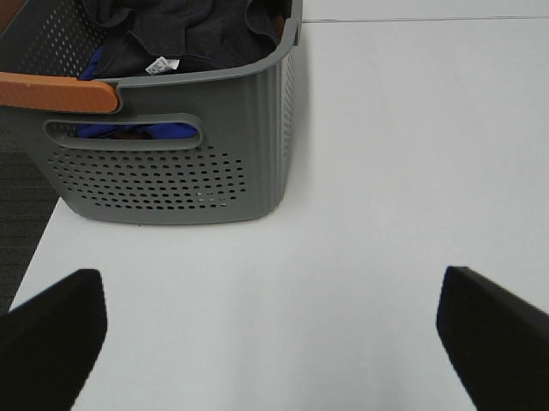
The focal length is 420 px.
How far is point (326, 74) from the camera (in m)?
0.595
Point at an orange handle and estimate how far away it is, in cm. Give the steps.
Location: (57, 92)
Endpoints: (57, 111), (60, 76)
Size in the image = sqrt((60 - 57)^2 + (111 - 76)^2) = 35 px
True size: about 2.6 cm
Depth = focal length * true size / size in the image = 420 * 2.6 / 35 = 31.2 cm
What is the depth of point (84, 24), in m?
0.515
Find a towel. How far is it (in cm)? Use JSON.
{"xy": [190, 34], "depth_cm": 51.3}
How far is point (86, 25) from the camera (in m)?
0.520
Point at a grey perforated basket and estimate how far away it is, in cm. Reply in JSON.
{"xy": [171, 171], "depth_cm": 36.4}
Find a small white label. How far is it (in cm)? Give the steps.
Location: (160, 65)
Endpoints: (146, 67), (178, 62)
Size in the image = sqrt((178 - 146)^2 + (67 - 62)^2) = 32 px
True size: about 3.5 cm
Depth = focal length * true size / size in the image = 420 * 3.5 / 32 = 45.9 cm
